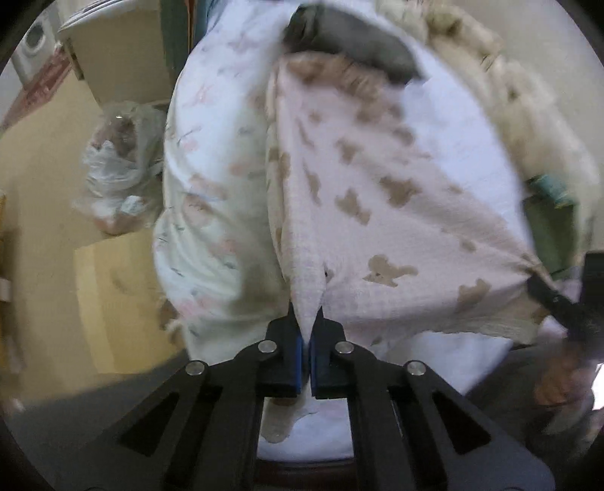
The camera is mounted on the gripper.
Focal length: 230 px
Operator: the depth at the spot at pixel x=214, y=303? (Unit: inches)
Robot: Roughly 7.8 inches.
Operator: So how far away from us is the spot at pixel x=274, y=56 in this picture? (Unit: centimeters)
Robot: The spot at pixel x=274, y=56 sits about 32.9 centimeters away.
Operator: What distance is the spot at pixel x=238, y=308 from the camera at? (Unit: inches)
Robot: Looks like 8.1 inches.
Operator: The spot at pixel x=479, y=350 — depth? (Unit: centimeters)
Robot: 31.8 centimeters from the camera.
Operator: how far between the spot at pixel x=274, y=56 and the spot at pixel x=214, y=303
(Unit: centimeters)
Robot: approx 42.7 centimeters
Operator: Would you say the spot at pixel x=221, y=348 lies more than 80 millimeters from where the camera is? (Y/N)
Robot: Y
